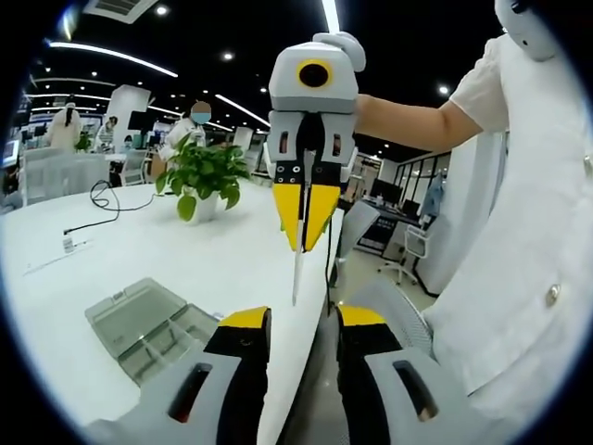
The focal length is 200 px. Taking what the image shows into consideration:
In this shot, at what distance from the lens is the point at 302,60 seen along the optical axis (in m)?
0.111

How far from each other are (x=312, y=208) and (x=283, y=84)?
0.107 m

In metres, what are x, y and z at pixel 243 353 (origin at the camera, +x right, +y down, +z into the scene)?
(-0.022, 0.052, 0.061)

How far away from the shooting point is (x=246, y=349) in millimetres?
64

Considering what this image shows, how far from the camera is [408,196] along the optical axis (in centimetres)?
491.6

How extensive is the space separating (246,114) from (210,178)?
5.753 metres

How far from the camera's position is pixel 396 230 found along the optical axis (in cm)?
268.1

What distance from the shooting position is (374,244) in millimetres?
2905

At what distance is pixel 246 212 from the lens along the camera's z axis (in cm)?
94.1

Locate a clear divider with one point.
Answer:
[296,274]

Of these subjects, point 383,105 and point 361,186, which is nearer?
point 383,105

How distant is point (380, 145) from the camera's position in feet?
17.830

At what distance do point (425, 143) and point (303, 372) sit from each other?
428mm

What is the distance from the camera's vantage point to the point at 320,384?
202mm

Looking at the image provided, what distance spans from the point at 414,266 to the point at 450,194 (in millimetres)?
1170

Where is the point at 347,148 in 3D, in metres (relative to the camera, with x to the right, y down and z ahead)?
(0.039, -0.060, 0.150)

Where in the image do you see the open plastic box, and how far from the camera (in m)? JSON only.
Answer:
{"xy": [148, 325], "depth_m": 0.185}

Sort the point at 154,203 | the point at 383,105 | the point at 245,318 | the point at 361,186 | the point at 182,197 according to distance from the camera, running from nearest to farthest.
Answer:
the point at 245,318 < the point at 383,105 < the point at 182,197 < the point at 154,203 < the point at 361,186

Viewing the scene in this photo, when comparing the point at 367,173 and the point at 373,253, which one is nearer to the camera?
the point at 373,253
